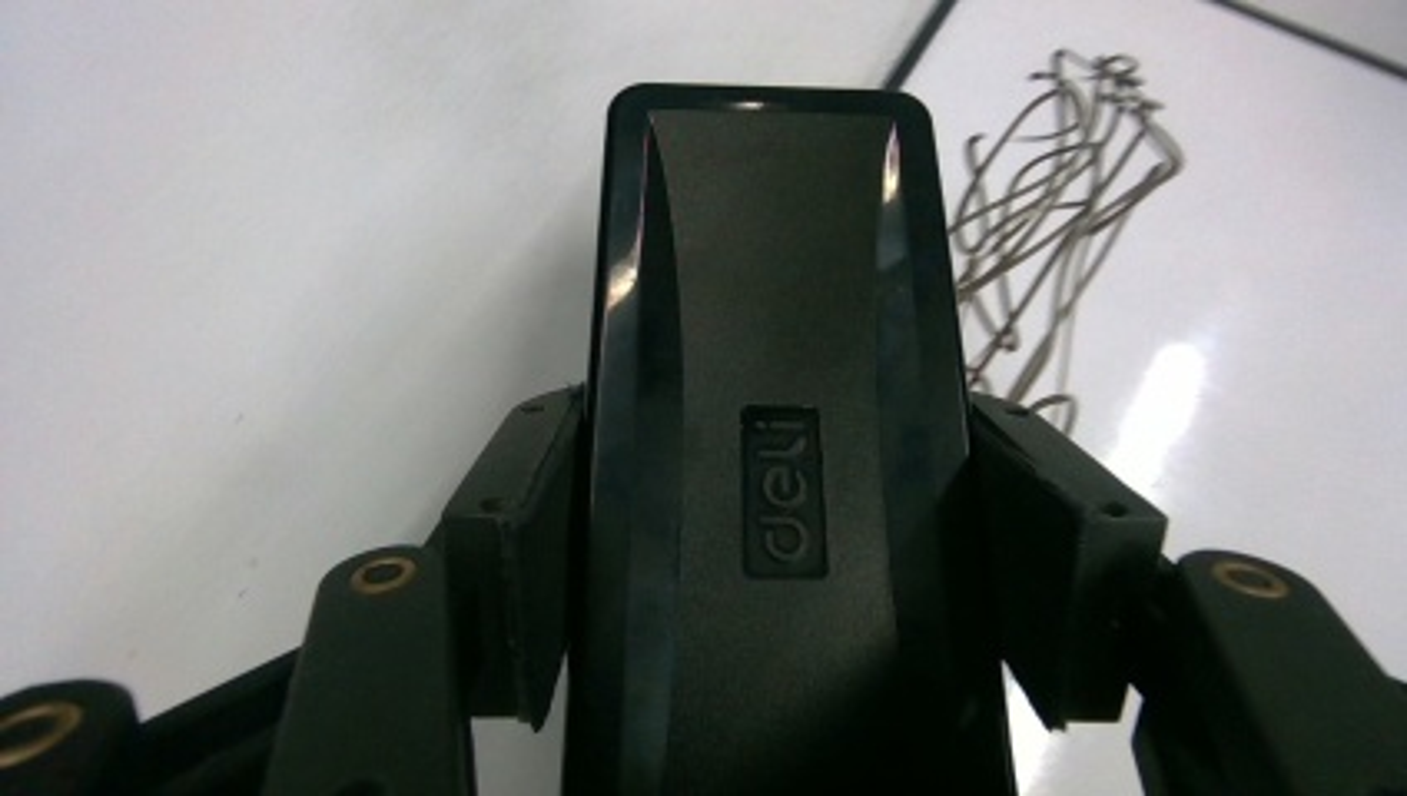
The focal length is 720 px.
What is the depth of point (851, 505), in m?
0.08
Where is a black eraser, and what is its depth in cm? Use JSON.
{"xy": [771, 412], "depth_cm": 8.0}
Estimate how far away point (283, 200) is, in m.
0.15
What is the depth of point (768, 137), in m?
0.09
